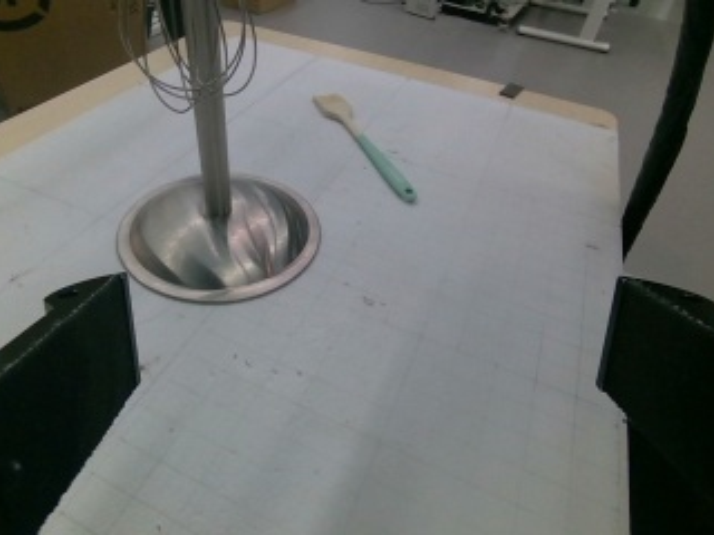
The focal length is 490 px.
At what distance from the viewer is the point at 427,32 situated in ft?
9.454

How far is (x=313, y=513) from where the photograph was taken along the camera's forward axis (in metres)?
0.224

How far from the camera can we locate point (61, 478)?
0.064 m

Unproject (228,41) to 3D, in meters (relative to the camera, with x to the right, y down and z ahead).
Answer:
(-0.175, -0.309, 0.646)

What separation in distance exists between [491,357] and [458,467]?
7.8 cm

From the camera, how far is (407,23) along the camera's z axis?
2.955m

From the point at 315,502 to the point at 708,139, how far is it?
2649 mm

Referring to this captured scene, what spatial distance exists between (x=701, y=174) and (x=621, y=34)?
1.760 meters

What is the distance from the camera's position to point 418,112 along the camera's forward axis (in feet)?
1.790

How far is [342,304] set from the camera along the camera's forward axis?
32.1 cm

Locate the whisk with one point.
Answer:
(186, 56)

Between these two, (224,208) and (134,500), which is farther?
(224,208)

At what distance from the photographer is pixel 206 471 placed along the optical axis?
230 millimetres

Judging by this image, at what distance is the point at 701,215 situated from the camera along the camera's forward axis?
177.9cm

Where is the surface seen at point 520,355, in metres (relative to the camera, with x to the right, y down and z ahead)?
(0.102, 0.055, 0.311)

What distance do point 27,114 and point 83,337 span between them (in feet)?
1.663

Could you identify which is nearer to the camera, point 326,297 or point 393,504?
point 393,504

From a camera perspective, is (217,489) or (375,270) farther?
(375,270)
